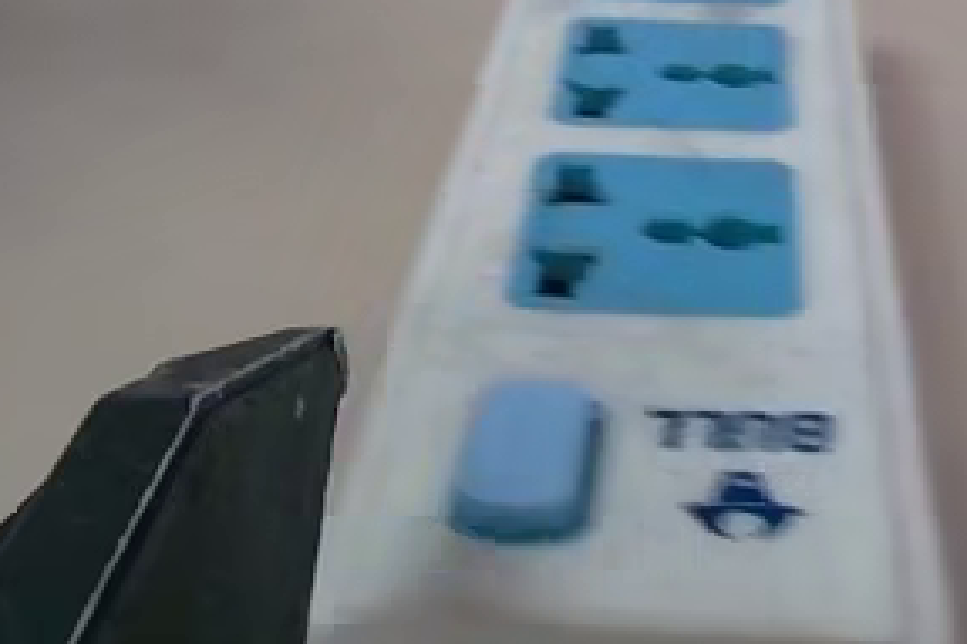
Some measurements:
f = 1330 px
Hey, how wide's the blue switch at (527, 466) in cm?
1.3cm
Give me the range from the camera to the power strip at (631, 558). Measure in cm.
12.2cm
